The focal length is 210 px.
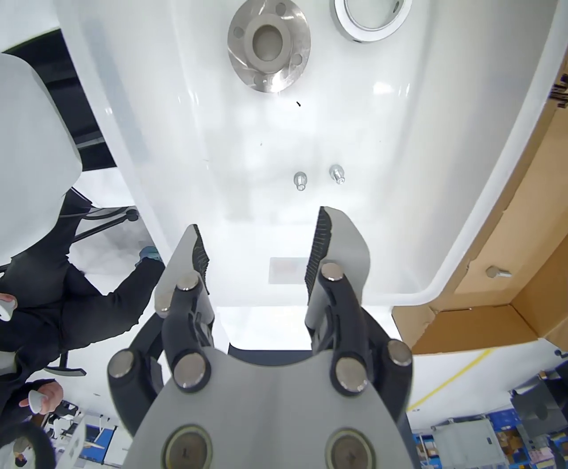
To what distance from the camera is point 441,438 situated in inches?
161.28

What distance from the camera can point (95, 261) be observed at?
4.266ft

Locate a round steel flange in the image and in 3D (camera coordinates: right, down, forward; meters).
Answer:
(268, 45), at (-0.001, -0.117, 0.131)

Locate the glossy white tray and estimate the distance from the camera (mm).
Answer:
(221,146), 190 mm

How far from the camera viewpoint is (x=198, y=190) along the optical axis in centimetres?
21.6

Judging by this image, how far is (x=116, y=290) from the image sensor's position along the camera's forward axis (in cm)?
90.0

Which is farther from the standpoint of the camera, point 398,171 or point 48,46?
point 48,46

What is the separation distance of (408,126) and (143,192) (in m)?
0.20

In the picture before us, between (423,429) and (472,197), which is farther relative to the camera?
(423,429)

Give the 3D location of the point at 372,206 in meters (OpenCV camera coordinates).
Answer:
(0.105, -0.022, 0.219)

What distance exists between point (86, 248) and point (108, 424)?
514.1 cm

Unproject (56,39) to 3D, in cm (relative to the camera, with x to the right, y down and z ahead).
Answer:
(-43.5, -38.7, 38.6)

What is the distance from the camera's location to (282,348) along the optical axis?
431 mm

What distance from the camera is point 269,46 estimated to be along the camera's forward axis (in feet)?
0.43

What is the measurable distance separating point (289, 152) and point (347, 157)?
0.173ft

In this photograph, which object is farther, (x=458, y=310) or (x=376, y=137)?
(x=458, y=310)

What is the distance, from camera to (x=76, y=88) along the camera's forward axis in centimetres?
47.1

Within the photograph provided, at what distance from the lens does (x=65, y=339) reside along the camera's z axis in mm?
819

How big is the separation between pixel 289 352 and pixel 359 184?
0.39 metres
